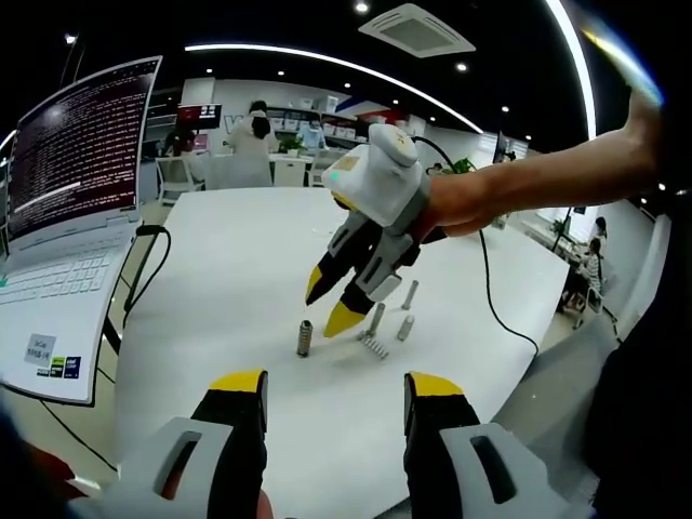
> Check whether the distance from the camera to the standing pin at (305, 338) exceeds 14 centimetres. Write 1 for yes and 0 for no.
1
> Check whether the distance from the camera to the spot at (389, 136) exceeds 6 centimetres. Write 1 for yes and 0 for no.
1
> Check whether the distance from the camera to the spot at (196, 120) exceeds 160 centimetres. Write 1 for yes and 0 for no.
1
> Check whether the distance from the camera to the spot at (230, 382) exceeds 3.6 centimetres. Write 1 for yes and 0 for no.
1
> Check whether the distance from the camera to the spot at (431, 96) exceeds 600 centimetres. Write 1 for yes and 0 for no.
0
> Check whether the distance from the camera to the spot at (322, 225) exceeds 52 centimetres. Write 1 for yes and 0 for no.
1
